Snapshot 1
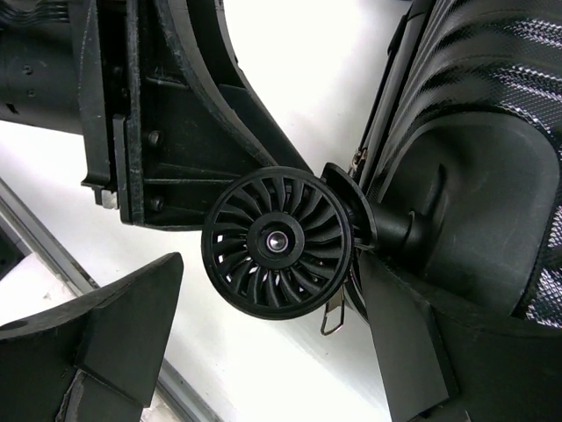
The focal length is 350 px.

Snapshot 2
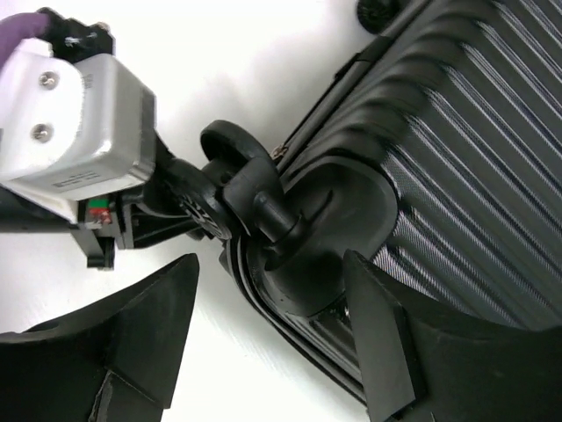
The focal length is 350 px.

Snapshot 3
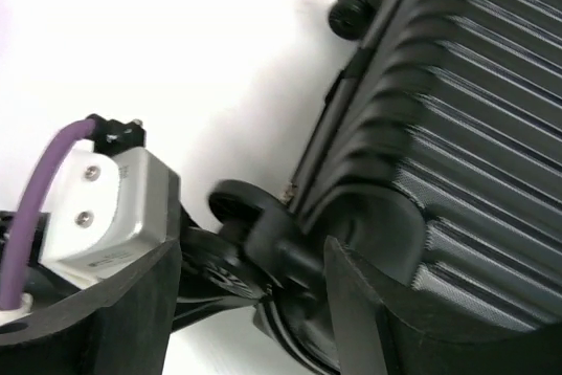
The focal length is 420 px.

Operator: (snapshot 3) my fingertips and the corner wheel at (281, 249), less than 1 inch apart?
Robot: No
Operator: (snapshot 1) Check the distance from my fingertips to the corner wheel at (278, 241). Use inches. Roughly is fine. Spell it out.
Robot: One inch
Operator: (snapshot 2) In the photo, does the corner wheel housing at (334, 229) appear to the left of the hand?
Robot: No
